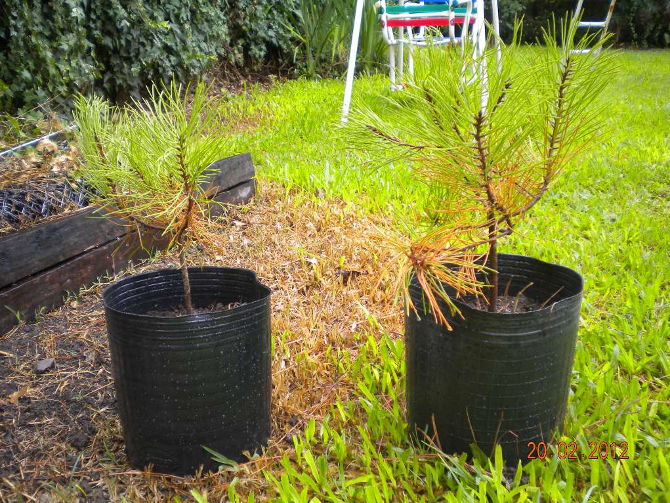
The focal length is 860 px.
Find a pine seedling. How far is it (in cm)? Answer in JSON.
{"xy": [483, 150], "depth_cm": 101.5}
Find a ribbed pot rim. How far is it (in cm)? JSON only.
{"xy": [480, 312], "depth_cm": 104.8}
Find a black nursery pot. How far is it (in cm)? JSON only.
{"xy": [191, 368], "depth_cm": 109.9}
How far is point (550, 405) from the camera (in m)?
1.102
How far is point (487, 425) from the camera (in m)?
1.086
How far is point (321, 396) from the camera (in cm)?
131.1
